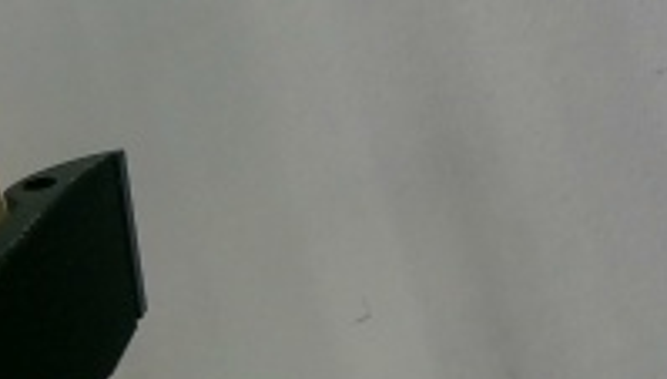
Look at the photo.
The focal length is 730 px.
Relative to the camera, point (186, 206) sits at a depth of 10.0in.
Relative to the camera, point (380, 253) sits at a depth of 9.8in.
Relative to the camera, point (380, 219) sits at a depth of 9.8in.
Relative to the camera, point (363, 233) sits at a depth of 9.8in.
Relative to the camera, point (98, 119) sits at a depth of 10.1in.
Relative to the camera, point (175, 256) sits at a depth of 10.1in.
